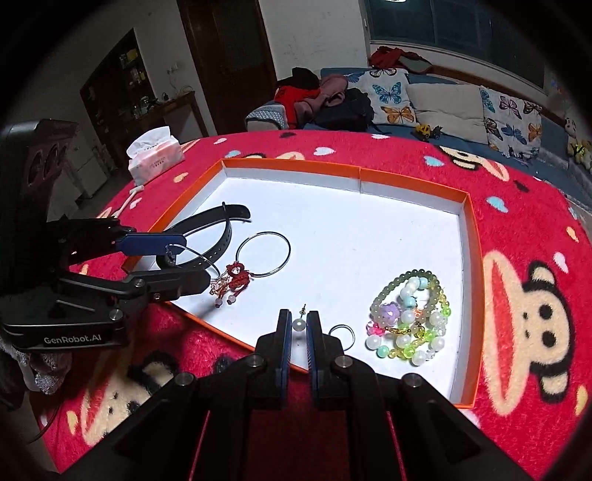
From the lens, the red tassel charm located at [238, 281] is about 18.1 centimeters away.
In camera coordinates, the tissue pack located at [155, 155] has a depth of 36.5 centimeters.
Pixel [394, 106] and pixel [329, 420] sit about 165.0 centimeters from each other.
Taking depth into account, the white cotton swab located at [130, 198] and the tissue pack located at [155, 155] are 10.0 centimeters apart.
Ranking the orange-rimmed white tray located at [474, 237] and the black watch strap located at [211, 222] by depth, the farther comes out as the black watch strap.
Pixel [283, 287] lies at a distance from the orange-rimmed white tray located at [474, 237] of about 16.5 centimeters.
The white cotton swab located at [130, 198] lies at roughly 35.3 centimeters from the camera.
